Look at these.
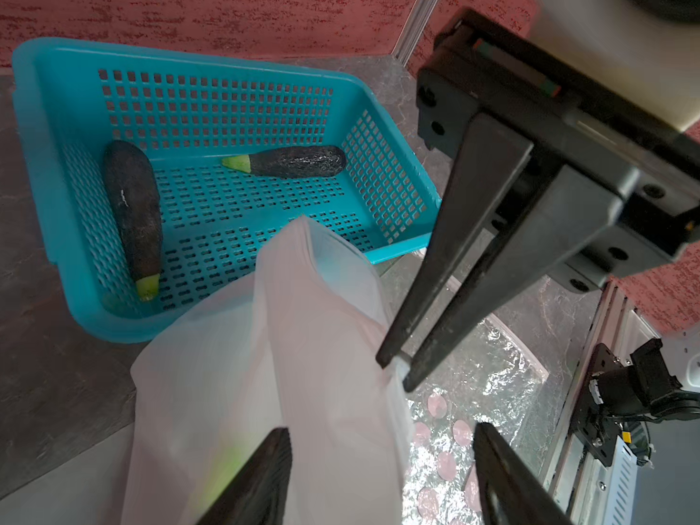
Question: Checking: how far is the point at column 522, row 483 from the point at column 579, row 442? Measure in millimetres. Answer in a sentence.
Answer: The vector from the point at column 522, row 483 to the point at column 579, row 442 has a length of 498 millimeters.

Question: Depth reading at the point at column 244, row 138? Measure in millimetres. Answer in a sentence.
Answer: The point at column 244, row 138 sits 426 millimeters from the camera.

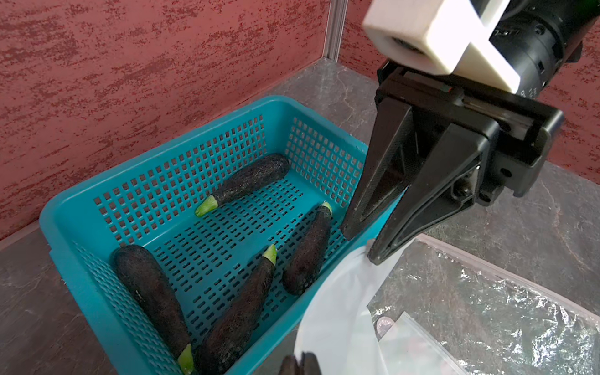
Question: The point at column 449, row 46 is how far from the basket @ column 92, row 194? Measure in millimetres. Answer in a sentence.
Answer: Measured point to point, the basket @ column 92, row 194 and the point at column 449, row 46 are 365 millimeters apart.

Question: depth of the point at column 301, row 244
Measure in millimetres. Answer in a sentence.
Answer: Seen from the camera, the point at column 301, row 244 lies at a depth of 395 millimeters.

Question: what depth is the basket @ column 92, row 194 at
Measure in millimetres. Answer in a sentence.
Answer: In this image, the depth of the basket @ column 92, row 194 is roughly 337 millimeters.

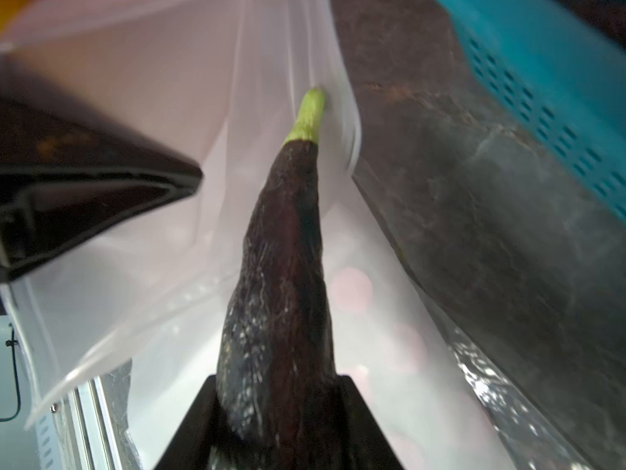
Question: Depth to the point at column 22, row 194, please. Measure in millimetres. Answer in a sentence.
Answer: The camera sees the point at column 22, row 194 at a depth of 66 millimeters.

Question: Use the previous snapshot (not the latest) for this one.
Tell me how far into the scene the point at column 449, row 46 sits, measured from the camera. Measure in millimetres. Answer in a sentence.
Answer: From where the picture was taken, the point at column 449, row 46 is about 113 millimeters away.

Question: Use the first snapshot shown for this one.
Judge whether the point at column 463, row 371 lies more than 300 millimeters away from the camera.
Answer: Yes

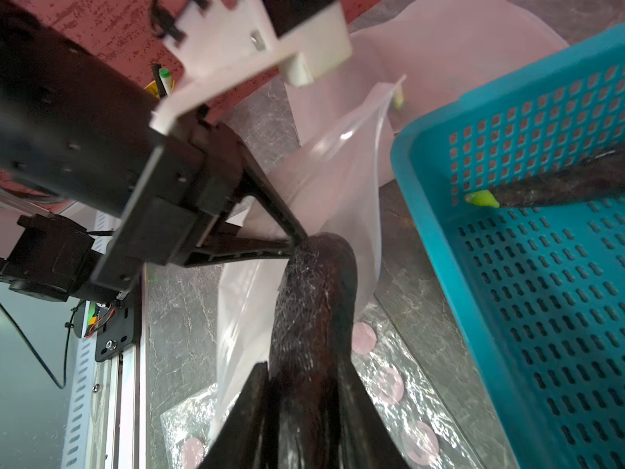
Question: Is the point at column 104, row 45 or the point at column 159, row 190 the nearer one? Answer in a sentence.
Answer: Comparing how far the point at column 104, row 45 and the point at column 159, row 190 are from the camera, the nearer is the point at column 159, row 190.

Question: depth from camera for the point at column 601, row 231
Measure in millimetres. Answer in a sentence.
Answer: The point at column 601, row 231 appears at a camera distance of 223 millimeters.

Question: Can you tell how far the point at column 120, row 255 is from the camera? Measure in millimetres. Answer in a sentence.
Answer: The z-distance from the camera to the point at column 120, row 255 is 96 millimeters.

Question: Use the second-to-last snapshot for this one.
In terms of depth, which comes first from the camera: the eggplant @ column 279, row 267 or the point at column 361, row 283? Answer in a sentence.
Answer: Between the eggplant @ column 279, row 267 and the point at column 361, row 283, the lens is nearest to the eggplant @ column 279, row 267.

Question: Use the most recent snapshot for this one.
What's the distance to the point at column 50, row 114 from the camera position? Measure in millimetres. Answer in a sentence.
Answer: The depth of the point at column 50, row 114 is 89 millimeters.

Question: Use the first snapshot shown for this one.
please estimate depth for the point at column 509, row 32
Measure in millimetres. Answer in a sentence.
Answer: The camera's distance to the point at column 509, row 32 comes out to 96 millimeters.

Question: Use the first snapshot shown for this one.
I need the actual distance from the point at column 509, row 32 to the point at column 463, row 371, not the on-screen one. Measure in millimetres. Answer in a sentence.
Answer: A straight line from the point at column 509, row 32 to the point at column 463, row 371 would be 388 millimeters long.

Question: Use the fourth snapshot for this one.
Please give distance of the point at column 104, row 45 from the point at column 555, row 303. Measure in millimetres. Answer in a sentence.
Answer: The straight-line distance between the point at column 104, row 45 and the point at column 555, row 303 is 680 millimeters.

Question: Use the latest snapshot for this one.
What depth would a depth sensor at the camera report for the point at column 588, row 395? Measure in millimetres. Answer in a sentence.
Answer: From the lens, the point at column 588, row 395 is about 189 millimeters away.

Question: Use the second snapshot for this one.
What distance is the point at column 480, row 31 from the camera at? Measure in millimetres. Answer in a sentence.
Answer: The z-distance from the camera to the point at column 480, row 31 is 118 millimeters.

